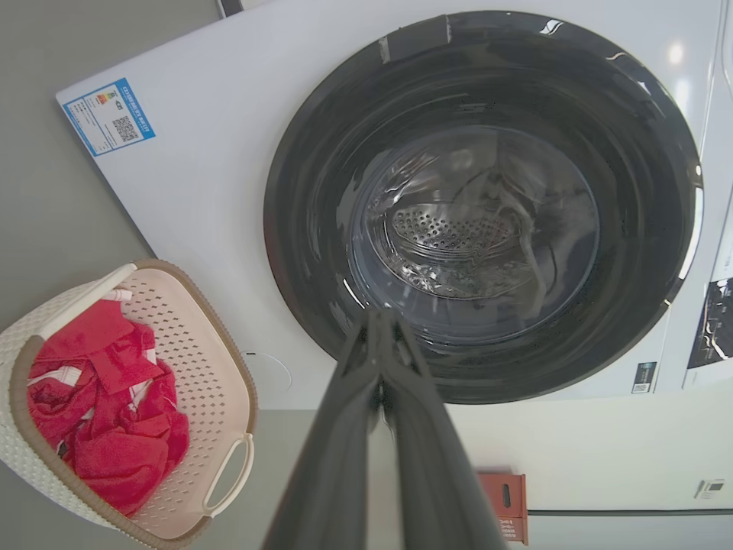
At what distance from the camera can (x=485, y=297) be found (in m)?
0.572

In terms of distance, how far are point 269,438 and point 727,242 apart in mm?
934

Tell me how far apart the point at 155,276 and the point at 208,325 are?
0.098 meters

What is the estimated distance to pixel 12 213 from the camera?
1.558 feet

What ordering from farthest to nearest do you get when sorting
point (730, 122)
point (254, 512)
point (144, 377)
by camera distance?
1. point (254, 512)
2. point (144, 377)
3. point (730, 122)

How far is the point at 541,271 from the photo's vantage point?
1.665 feet

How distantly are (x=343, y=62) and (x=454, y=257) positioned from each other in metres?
0.298

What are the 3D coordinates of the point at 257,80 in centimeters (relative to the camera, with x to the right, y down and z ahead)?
(-13.1, -23.5, 46.3)

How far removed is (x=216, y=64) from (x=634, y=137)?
1.597ft

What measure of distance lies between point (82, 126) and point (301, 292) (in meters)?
0.394

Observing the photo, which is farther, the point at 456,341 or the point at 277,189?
the point at 456,341

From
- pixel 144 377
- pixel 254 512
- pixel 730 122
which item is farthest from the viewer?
pixel 254 512

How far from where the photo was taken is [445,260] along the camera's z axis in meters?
0.569

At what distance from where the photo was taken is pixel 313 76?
1.457 ft

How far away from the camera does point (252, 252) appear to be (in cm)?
59.2

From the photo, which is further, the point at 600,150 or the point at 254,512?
the point at 254,512

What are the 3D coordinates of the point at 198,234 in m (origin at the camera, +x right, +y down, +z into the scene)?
(-0.263, -0.064, 0.599)

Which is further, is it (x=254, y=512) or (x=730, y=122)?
(x=254, y=512)

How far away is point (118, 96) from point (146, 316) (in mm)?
303

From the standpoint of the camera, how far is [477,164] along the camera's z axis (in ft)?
1.537

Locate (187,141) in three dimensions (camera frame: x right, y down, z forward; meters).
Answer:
(-0.244, -0.182, 0.524)

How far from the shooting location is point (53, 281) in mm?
509

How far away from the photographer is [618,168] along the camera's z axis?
40.1 cm
